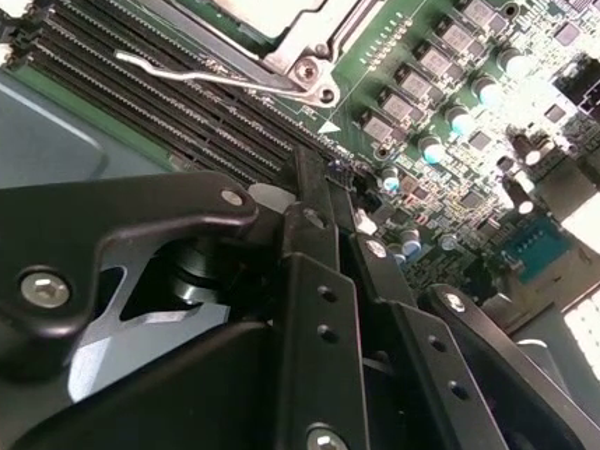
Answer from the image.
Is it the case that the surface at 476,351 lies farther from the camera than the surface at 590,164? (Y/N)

N

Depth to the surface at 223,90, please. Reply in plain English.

The z-distance from the camera to the surface at 223,90 is 20.3 cm.

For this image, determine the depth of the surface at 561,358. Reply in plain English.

The surface at 561,358 lies at roughly 20.5 cm from the camera.

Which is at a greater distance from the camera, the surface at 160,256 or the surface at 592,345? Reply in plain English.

In this photo, of the surface at 160,256 and the surface at 592,345, the more distant one is the surface at 592,345.

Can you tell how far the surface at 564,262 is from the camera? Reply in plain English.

The surface at 564,262 appears at a camera distance of 22.5 cm.

